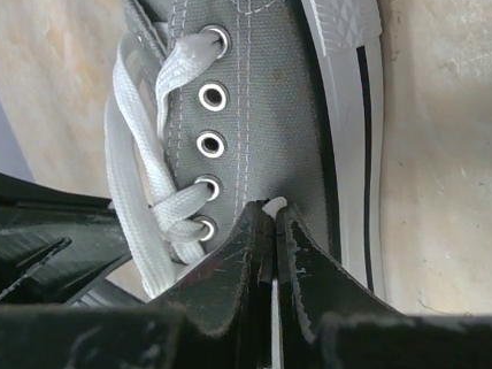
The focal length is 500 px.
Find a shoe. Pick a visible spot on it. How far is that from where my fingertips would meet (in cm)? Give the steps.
Where the fingertips would meet: at (274, 212), depth ≈ 14.9 cm
Shoe: at (245, 108), depth ≈ 14.3 cm
Forward = object depth - fingertip depth = 14.3 - 14.9 = -0.6 cm
Right of the fingertips ≈ -0.8 cm
Down from the fingertips ≈ -3.0 cm
Distance = √(forward² + right² + down²) = √((-0.6)² + (-0.8)² + (-3.0)²) = 3.2 cm
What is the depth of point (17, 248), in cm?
20.5
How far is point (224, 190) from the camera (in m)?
0.16
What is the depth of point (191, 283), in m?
0.09
